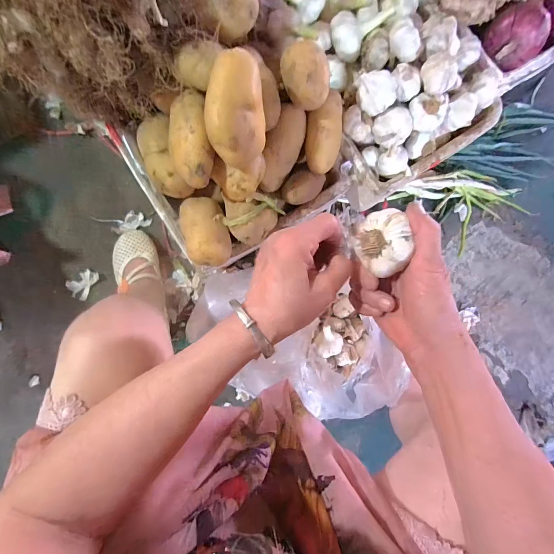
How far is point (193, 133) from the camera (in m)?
0.390
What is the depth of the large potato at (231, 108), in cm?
38.9
